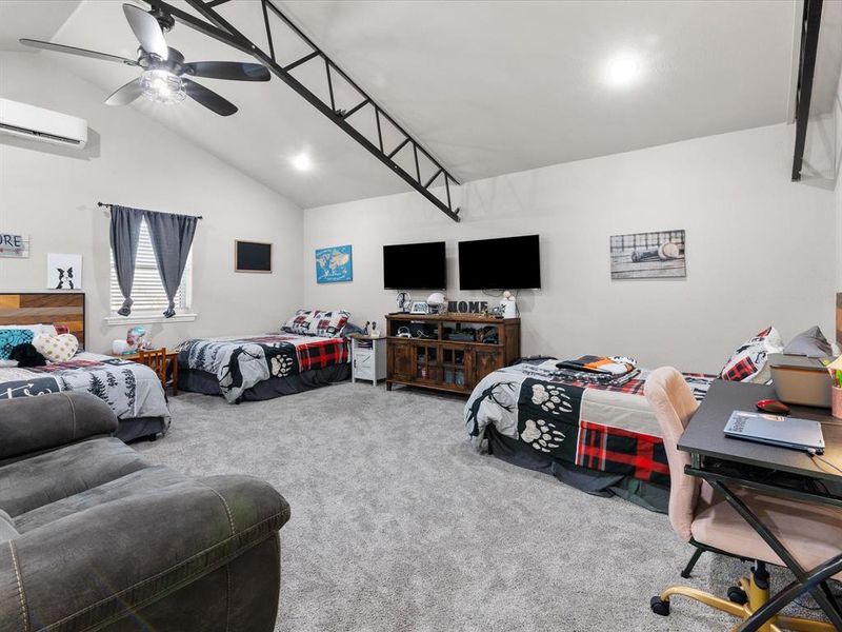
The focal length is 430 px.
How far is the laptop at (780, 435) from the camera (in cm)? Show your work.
Endpoints: (726, 422), (824, 440)
Physical size ≈ 27.9 cm
Size in pixels = √((824 − 726)² + (440 − 422)²) = 100 px
Depth = focal length × physical size ÷ size in pixels = 430 × 27.9 ÷ 100 = 120.0 cm
